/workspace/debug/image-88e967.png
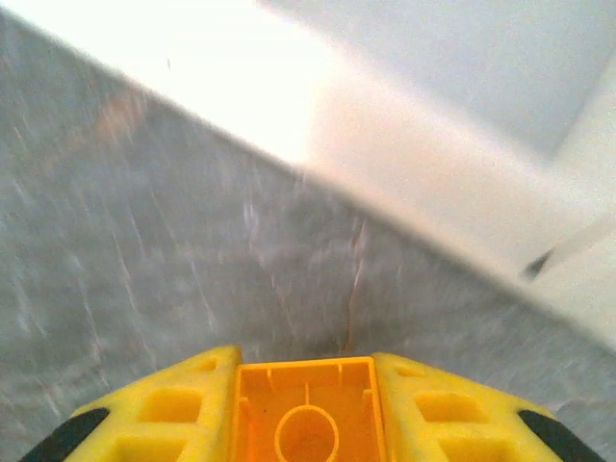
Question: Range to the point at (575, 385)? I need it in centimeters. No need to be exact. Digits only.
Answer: 11

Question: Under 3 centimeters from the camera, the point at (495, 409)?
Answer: no

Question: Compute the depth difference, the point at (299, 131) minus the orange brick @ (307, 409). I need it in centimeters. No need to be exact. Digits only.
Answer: 4

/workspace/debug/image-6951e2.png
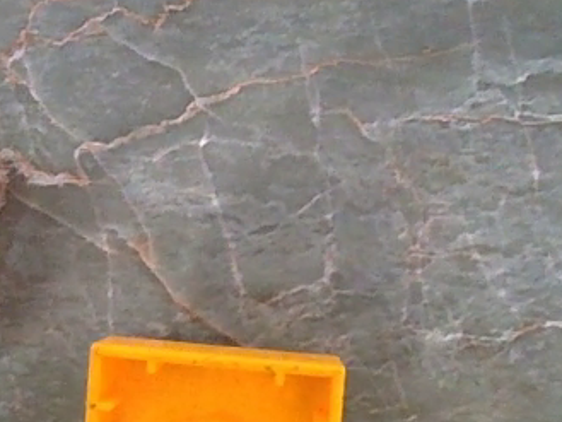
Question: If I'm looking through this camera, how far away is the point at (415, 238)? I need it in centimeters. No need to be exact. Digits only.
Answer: 10

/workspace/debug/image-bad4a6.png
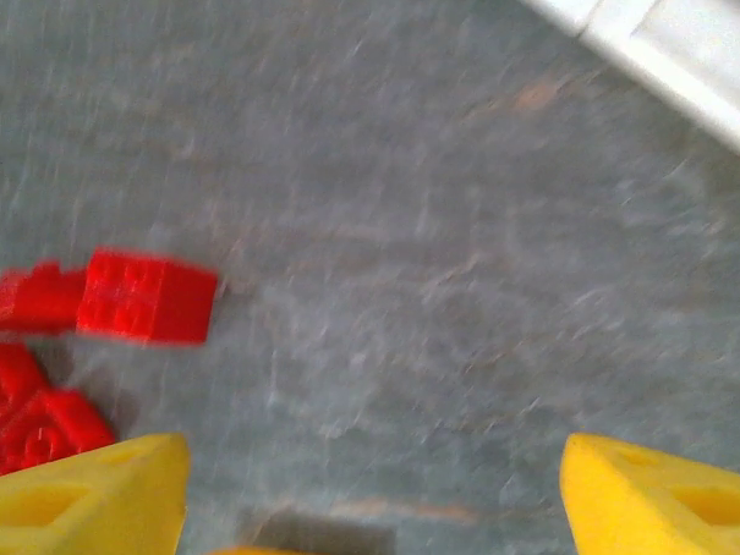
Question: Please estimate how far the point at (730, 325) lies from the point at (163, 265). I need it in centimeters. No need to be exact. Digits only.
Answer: 21

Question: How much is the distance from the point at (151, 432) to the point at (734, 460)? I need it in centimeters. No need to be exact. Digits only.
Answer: 22

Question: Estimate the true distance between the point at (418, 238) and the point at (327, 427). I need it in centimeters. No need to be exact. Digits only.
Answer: 8

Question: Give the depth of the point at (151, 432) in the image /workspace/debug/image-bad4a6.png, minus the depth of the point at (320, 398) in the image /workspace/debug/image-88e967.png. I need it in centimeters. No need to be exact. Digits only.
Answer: 12

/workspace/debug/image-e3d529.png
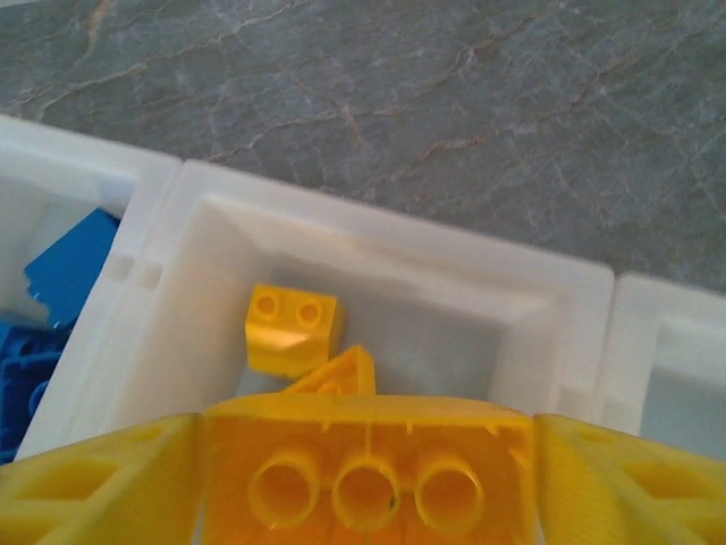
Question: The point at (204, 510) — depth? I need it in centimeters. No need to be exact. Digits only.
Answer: 8

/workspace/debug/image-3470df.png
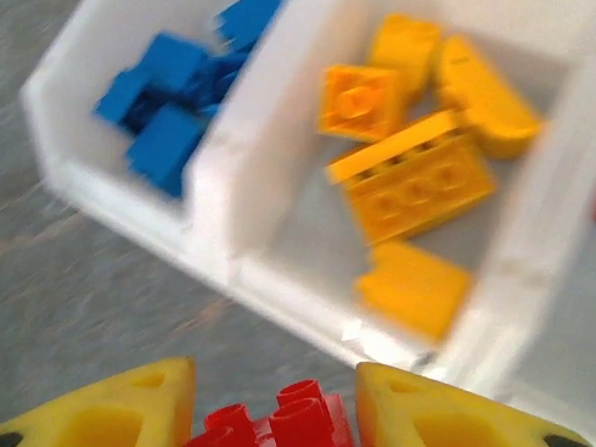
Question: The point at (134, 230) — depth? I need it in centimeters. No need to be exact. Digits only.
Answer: 25

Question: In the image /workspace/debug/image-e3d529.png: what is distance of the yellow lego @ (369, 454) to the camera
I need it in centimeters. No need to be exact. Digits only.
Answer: 8

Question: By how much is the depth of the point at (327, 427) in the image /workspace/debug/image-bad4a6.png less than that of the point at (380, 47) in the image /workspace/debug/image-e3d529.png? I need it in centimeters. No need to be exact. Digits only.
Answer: 3

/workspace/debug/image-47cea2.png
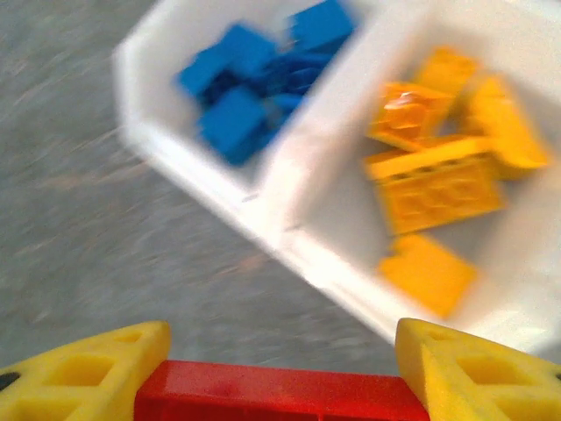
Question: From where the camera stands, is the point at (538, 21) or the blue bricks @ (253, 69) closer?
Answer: point at (538, 21)

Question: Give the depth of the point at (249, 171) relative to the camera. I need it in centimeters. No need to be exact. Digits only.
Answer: 24

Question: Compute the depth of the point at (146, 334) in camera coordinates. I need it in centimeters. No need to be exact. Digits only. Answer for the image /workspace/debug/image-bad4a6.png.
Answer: 17

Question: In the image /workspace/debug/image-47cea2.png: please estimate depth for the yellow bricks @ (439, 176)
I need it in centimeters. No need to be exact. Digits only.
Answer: 20

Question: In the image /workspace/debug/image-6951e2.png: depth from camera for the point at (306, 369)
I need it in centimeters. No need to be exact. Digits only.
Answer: 8

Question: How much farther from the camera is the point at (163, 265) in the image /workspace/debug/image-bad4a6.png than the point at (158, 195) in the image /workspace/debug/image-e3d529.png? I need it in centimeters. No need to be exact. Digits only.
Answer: 5

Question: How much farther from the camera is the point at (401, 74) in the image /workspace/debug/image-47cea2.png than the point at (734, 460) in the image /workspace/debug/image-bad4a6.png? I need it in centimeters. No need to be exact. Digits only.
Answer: 3

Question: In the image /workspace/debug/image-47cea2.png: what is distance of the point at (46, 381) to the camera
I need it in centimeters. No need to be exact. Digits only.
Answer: 6

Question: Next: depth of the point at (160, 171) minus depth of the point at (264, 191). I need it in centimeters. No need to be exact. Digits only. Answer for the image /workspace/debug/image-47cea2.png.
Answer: 8

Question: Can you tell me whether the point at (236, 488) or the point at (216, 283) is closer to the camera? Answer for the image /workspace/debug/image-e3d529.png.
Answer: point at (236, 488)

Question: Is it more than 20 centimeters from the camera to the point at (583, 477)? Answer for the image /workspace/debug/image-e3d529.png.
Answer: no

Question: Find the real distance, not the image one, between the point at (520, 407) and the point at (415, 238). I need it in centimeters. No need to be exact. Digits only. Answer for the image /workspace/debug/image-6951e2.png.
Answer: 3

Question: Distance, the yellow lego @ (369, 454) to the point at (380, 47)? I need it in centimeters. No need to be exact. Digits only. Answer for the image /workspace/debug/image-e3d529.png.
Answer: 21

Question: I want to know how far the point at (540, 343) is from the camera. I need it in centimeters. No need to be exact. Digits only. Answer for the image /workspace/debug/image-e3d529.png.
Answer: 12

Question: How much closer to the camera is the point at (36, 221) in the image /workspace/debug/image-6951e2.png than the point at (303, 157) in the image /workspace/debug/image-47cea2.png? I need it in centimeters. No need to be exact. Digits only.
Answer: 7

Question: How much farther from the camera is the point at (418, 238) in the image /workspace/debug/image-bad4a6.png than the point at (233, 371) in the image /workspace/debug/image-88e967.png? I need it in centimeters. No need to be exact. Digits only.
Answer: 12

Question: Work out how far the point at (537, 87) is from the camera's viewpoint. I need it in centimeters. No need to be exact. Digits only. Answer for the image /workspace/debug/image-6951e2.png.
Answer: 10

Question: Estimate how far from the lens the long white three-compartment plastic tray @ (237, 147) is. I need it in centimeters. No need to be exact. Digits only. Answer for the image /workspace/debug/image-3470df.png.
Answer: 19

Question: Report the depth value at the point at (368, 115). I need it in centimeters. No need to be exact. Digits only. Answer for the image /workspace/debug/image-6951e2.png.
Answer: 10

